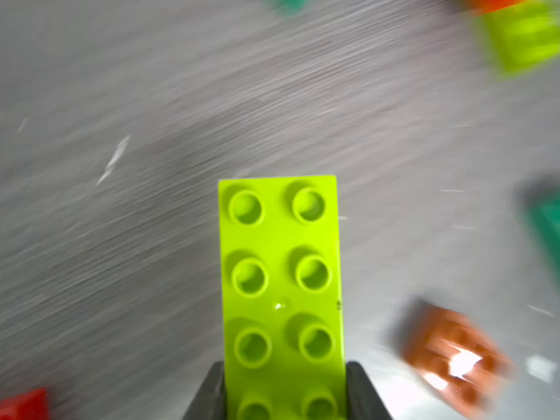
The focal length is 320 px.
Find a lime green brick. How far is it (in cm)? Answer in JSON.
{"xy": [284, 357], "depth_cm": 7.8}
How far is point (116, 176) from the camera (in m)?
0.150
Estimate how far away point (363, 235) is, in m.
0.164
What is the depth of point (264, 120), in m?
0.166
